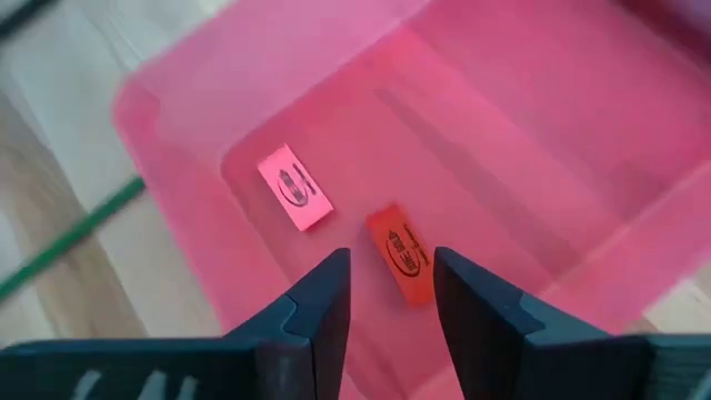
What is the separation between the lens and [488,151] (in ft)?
0.63

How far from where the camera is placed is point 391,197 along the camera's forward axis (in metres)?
0.19

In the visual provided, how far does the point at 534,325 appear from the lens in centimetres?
6.3

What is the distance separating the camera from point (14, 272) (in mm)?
215

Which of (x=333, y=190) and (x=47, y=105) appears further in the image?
(x=47, y=105)

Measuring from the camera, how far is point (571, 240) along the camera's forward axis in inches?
6.82

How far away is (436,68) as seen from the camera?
0.695ft

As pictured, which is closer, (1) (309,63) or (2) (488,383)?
(2) (488,383)

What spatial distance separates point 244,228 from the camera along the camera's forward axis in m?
0.20

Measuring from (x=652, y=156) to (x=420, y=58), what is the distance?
132 millimetres

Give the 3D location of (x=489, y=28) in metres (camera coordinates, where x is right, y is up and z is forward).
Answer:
(0.076, 0.103, 0.214)

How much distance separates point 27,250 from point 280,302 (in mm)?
241

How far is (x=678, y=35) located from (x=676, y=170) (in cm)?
7.6

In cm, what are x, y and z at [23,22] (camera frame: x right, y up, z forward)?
(-26.4, 13.9, 28.0)

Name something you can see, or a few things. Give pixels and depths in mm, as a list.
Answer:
- pink eraser (296, 188): 193 mm
- red eraser (401, 255): 176 mm

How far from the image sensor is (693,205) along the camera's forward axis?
0.17 m

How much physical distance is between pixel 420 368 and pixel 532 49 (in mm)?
183

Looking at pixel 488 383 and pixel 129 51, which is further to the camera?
pixel 129 51
